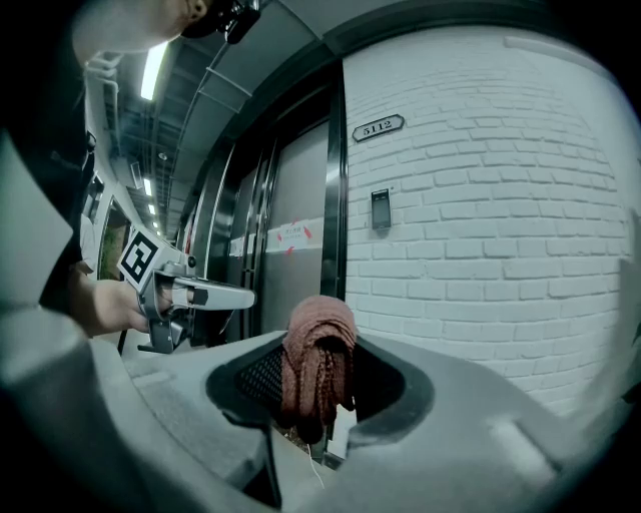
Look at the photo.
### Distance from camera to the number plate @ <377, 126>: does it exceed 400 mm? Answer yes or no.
Yes

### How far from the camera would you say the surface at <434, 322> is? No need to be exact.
398 mm

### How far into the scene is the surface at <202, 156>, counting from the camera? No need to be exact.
2050 mm

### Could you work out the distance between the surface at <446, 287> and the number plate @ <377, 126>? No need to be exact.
774 mm

